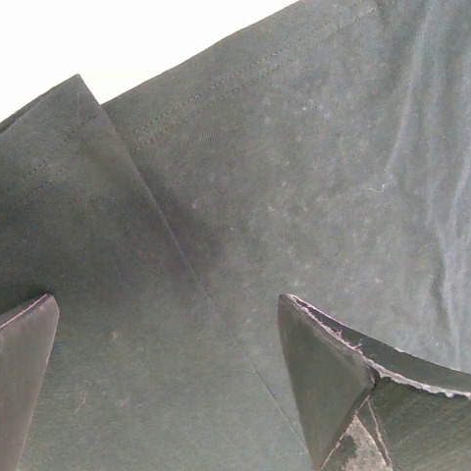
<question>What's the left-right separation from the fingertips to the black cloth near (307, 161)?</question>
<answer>From here, 6.3 cm to the right.</answer>
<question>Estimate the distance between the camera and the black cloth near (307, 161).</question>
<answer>Looks like 17.2 cm.</answer>
